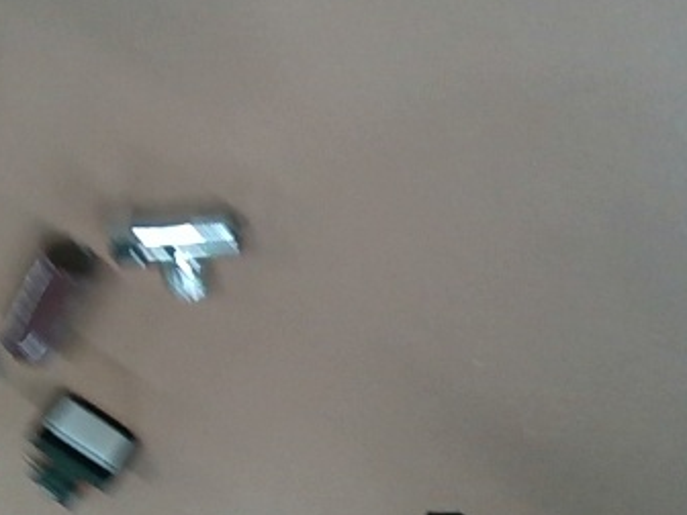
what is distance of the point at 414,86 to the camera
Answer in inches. I'd estimate 13.0 in.
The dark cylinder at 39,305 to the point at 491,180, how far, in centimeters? My estimate is 21.4 cm.
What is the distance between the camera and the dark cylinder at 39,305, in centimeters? 36.4 cm from the camera.
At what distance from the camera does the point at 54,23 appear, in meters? The camera is 0.336 m from the point at 54,23.
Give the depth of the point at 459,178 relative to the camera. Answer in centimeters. Around 34.3 cm.
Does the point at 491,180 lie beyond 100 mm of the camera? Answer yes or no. Yes.
